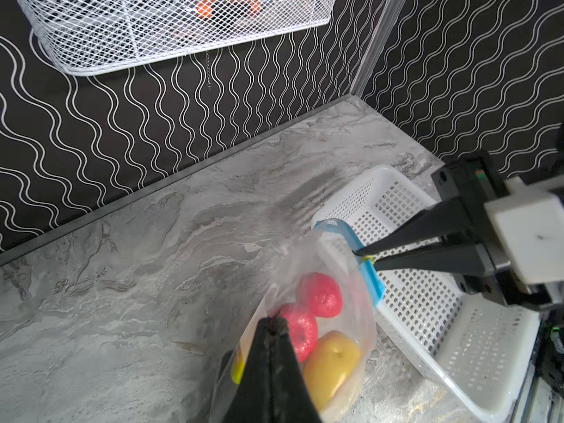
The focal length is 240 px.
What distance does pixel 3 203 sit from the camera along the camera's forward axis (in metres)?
0.37

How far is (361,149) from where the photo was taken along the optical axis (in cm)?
70.4

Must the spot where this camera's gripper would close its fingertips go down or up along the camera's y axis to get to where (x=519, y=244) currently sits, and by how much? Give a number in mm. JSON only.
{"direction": "up", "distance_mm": 33}

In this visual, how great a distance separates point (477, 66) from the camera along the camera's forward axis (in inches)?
24.34

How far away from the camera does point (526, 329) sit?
1.277 ft

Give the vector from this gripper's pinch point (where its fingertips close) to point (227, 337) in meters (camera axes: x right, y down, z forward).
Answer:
(-0.087, 0.148, 0.303)

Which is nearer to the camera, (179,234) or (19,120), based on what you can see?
(19,120)

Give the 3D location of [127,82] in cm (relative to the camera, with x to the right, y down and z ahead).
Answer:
(-25.7, -20.0, 37.3)

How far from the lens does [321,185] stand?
1.985 ft

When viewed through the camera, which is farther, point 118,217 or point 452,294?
point 452,294

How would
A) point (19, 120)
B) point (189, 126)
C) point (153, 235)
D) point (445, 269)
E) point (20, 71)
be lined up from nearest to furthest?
point (445, 269) → point (20, 71) → point (19, 120) → point (153, 235) → point (189, 126)

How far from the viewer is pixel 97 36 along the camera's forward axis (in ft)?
0.66

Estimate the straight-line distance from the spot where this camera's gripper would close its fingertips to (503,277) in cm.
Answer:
17.5

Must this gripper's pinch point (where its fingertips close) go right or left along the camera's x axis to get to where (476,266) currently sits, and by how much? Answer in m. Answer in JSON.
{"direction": "right", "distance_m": 0.130}

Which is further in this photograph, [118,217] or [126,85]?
[118,217]

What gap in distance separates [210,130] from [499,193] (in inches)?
21.20

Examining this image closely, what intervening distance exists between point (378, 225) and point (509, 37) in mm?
512

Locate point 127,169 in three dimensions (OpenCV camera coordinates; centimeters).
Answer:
(-32.1, -8.3, 47.4)

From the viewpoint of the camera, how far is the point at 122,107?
392 millimetres

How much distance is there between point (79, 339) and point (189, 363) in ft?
0.55

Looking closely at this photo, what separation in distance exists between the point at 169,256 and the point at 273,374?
43.1 centimetres

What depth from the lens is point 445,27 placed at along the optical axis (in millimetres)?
627

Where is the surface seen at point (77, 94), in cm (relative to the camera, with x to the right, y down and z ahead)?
(-30.9, -16.6, 33.8)

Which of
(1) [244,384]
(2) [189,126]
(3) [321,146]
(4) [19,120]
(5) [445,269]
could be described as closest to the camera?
(1) [244,384]

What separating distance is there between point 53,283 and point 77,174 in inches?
6.94

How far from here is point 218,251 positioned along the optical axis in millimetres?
468

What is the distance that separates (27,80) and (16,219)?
0.777ft
